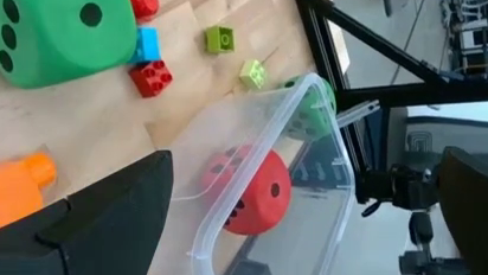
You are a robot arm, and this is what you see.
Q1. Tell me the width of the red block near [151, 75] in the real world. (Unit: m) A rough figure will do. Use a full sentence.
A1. A grasp on the red block near [151, 75] requires a jaw opening of about 0.04 m.

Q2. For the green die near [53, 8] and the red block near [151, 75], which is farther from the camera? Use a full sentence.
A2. Between the green die near [53, 8] and the red block near [151, 75], the one lying at greater depth is the red block.

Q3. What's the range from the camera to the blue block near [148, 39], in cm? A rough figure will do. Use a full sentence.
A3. The estimated depth of the blue block near [148, 39] from the camera is 37 cm.

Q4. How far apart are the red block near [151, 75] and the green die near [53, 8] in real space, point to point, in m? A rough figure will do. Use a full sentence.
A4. As the crow flies, the red block near [151, 75] to the green die near [53, 8] is 0.14 m.

